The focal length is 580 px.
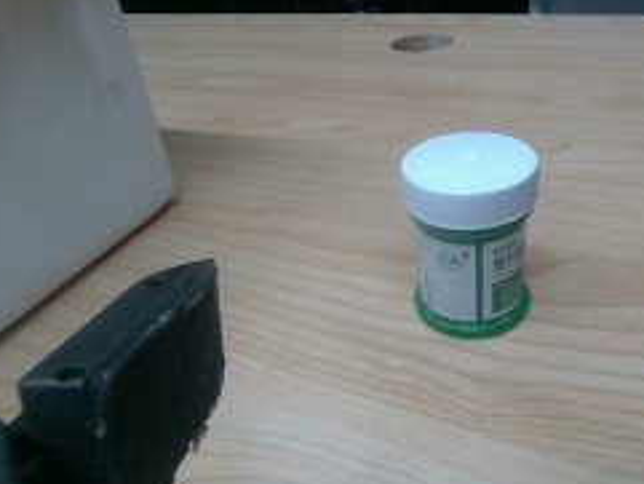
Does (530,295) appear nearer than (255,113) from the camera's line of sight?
Yes

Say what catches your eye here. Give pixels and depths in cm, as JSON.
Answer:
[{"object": "small white-capped green jar", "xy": [471, 233], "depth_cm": 16.0}]

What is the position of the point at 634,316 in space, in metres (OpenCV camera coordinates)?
(0.101, 0.024, 0.176)

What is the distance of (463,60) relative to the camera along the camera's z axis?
1.351 ft

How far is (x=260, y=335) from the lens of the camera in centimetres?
20.2

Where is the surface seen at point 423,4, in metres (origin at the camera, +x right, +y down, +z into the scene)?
(0.314, -0.725, 1.776)

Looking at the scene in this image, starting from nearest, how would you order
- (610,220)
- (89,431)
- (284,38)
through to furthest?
(89,431)
(610,220)
(284,38)

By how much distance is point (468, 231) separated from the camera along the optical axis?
0.160 meters

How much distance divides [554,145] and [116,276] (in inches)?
8.34

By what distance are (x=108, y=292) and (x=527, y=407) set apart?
166mm

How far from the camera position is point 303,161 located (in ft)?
1.020

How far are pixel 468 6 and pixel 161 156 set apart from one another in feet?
5.484

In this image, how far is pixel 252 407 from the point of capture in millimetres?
174

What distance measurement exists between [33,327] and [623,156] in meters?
0.262

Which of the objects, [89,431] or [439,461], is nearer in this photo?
[89,431]

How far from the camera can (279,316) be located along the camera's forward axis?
0.682ft

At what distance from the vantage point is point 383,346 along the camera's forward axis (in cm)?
18.6

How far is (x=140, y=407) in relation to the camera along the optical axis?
72mm
